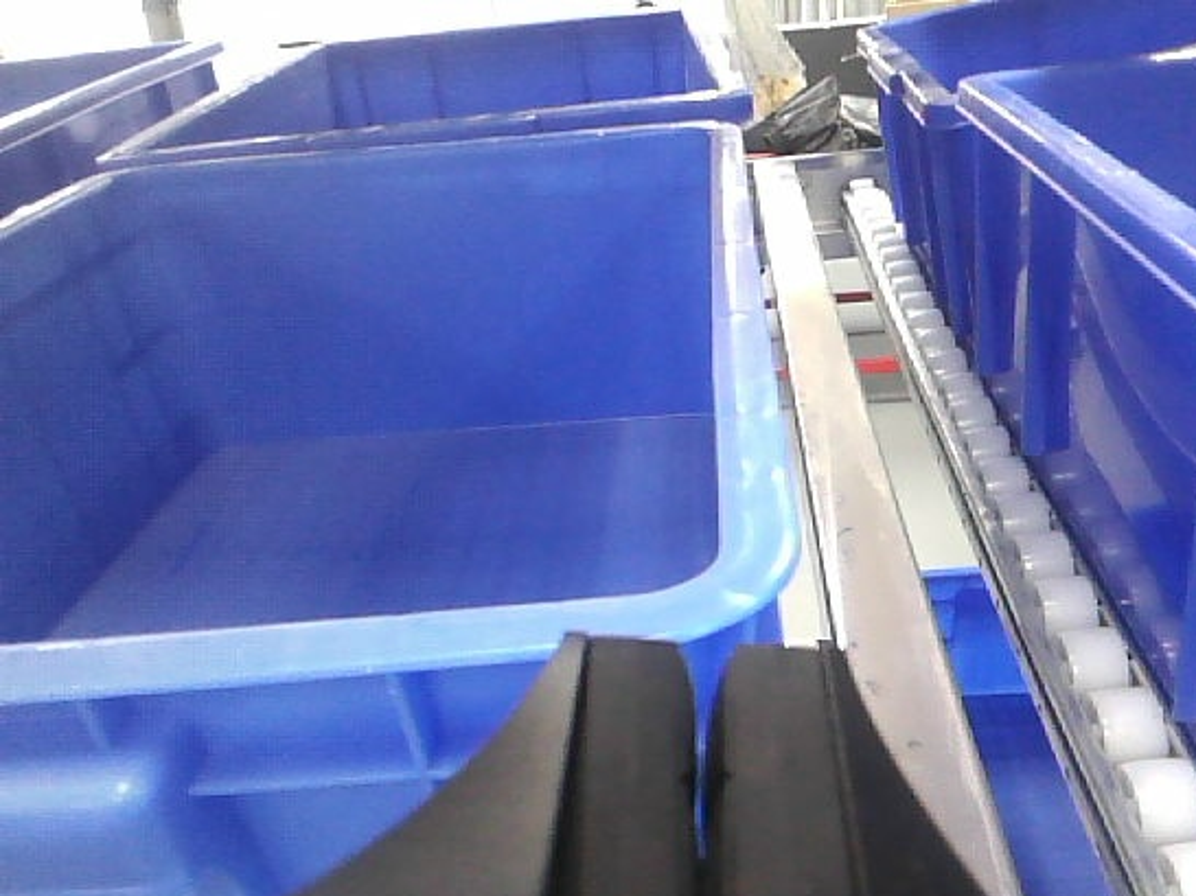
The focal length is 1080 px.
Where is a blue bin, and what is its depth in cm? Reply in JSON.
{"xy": [645, 66], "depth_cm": 101.0}
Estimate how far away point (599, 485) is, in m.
0.551
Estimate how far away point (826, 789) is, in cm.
9.2
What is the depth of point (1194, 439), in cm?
34.6
